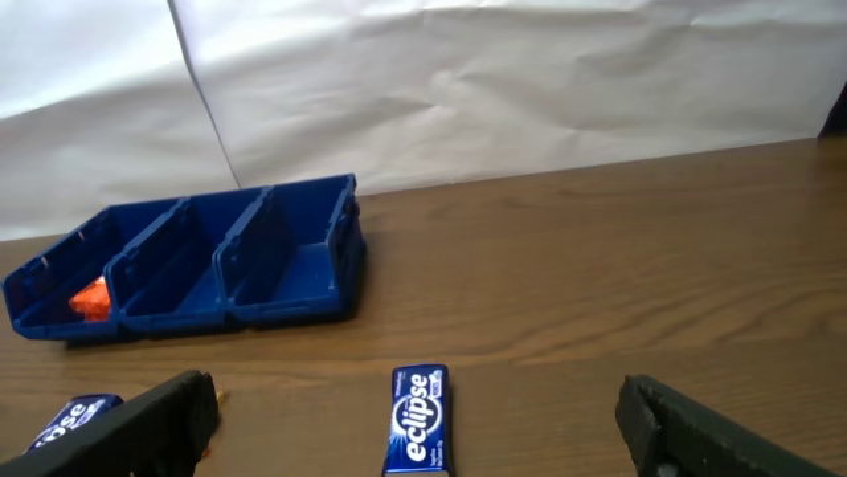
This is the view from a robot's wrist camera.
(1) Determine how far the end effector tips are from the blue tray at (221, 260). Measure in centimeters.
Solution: 31.1
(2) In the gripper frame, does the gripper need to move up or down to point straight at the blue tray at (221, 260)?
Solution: down
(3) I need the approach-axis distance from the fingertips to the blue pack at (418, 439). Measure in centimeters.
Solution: 9.0
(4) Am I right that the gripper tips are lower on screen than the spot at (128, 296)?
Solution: yes
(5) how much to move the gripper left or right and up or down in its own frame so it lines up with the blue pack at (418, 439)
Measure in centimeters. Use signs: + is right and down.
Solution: -0.3, 14.0
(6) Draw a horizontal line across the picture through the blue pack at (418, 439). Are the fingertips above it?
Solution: yes
